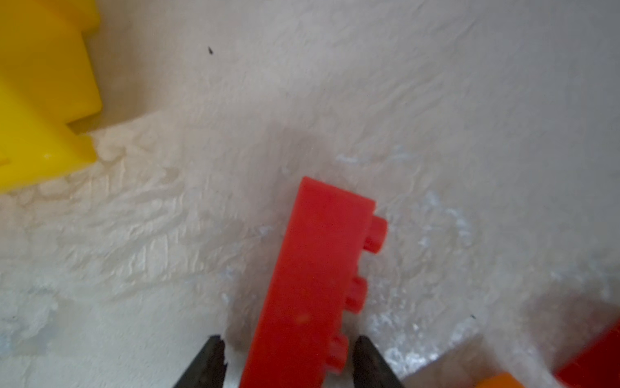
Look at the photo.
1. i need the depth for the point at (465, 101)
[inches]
3.9 inches
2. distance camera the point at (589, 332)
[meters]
0.098 meters
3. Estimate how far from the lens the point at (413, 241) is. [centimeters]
9.9 centimeters
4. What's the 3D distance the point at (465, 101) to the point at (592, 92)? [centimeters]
3.9 centimeters
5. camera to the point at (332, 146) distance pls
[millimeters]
100 millimeters
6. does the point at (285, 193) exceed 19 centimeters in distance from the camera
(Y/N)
N
